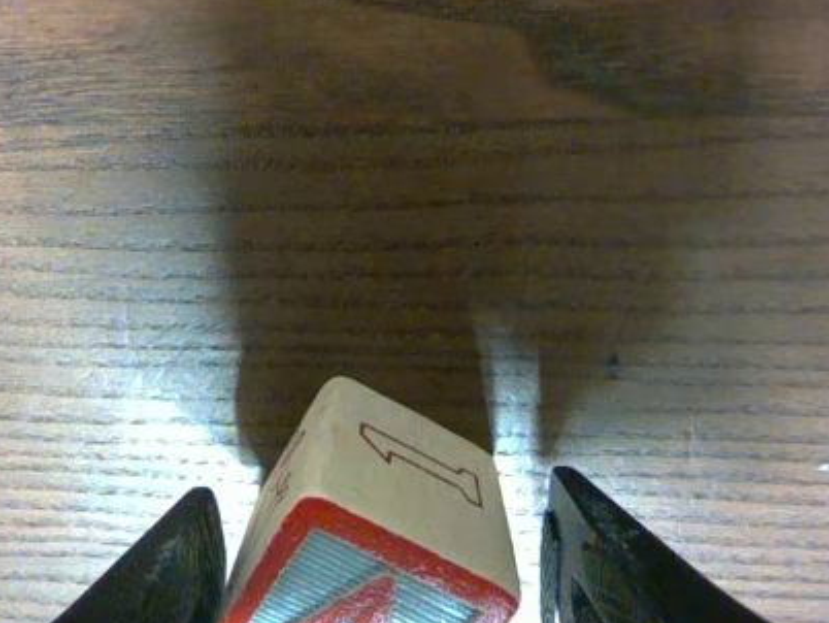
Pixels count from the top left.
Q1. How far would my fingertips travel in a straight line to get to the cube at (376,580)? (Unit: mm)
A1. The gap is 12 millimetres.

